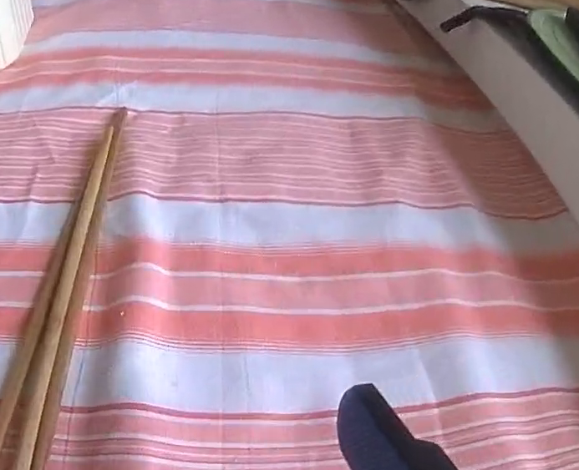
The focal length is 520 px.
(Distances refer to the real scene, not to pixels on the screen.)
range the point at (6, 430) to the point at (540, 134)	32.5 cm
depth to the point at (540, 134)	29.5 cm
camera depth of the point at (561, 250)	26.7 cm
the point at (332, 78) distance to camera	35.3 cm
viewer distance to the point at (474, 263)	24.6 cm
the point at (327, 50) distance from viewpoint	38.4 cm
